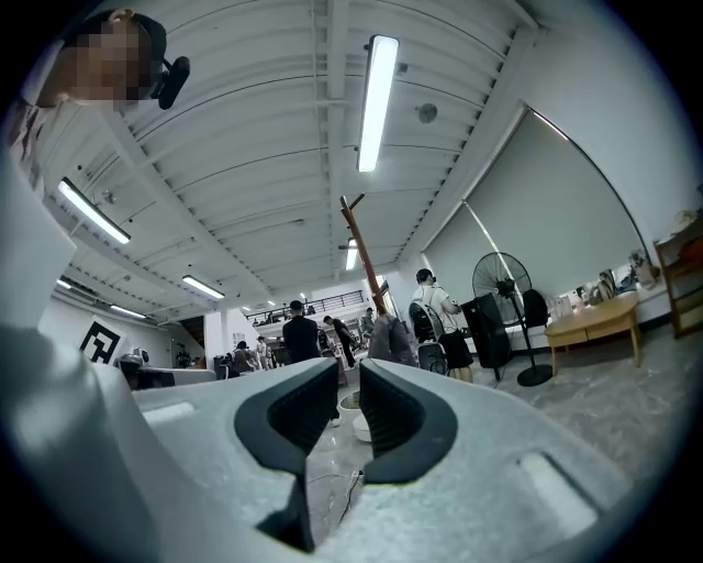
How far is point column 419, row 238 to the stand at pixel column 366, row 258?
3.33 metres
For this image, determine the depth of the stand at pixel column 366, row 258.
0.66 metres
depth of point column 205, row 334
3.74 metres
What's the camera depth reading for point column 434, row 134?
1.52 metres
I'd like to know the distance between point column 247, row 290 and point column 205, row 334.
1.96 metres
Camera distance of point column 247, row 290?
3.91 metres
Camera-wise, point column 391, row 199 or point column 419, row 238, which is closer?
point column 391, row 199
